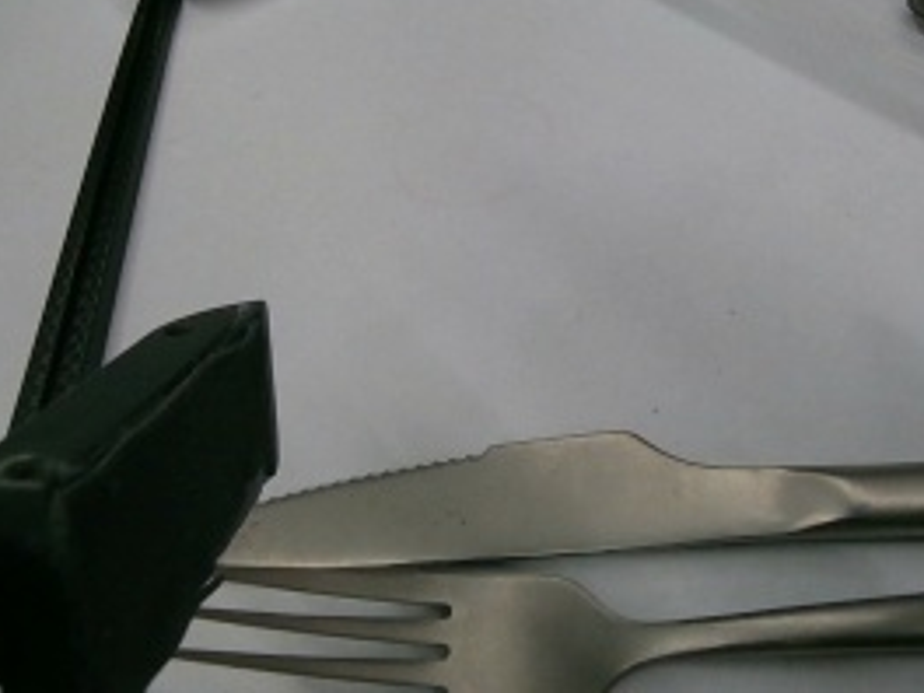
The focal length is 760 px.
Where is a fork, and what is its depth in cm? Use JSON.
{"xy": [519, 635], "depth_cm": 11.5}
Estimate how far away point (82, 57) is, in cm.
23.1
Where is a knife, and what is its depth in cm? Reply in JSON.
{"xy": [589, 491], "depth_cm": 12.7}
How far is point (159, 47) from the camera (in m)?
0.224
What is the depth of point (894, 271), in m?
0.147
